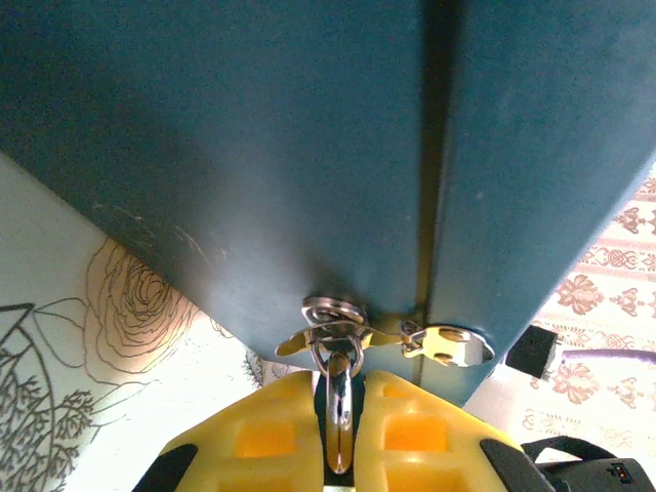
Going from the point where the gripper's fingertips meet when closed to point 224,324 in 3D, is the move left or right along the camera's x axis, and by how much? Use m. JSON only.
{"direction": "left", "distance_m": 0.032}

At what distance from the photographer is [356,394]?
0.080m

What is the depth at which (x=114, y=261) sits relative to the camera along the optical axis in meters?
0.079

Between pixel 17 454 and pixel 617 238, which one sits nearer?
pixel 17 454

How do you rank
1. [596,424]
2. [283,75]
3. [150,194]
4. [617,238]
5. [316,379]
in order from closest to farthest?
[283,75] < [150,194] < [316,379] < [596,424] < [617,238]

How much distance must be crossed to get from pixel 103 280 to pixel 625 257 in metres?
0.792

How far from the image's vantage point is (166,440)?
0.103 m

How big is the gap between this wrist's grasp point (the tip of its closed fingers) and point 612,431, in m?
0.701

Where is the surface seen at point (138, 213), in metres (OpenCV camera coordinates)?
(-0.033, -0.006, 0.068)

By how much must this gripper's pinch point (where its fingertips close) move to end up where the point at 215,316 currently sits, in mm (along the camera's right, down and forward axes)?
(-33, -16, 13)

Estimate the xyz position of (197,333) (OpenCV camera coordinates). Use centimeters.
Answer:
(-3.7, 2.4, 11.0)

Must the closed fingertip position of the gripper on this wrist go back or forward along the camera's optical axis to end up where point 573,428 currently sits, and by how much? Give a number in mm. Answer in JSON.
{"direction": "forward", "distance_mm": 514}

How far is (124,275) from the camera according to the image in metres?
0.082

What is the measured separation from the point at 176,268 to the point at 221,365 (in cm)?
5.3

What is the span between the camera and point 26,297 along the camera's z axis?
62 millimetres

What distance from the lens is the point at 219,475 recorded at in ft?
0.190

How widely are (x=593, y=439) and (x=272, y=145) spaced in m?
0.749

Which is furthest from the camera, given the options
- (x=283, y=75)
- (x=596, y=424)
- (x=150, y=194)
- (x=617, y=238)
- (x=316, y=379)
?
(x=617, y=238)

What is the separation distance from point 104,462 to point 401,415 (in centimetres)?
6.3

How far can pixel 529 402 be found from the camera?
2.073 ft

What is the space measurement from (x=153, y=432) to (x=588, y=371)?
711mm

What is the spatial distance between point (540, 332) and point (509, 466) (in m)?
0.148

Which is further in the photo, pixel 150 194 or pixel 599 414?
pixel 599 414

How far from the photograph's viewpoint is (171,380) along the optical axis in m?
0.102

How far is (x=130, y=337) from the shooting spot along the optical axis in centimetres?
8.6

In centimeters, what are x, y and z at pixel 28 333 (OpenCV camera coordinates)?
(-4.9, 1.4, 6.4)
